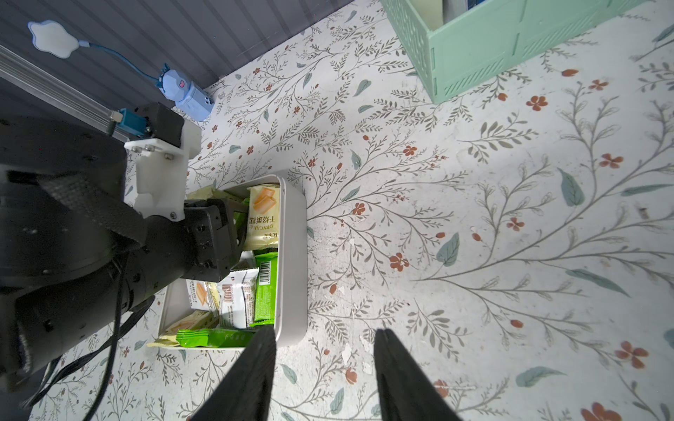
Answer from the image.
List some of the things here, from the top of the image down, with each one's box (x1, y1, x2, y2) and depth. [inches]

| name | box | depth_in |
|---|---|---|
| green plastic basket | [381, 0, 645, 103] | 9.3 |
| white plastic bin | [157, 175, 308, 347] | 9.7 |
| green snack packet | [251, 252, 278, 326] | 10.5 |
| white snack packet | [218, 268, 259, 329] | 10.4 |
| green snack packet | [177, 329, 255, 348] | 9.7 |

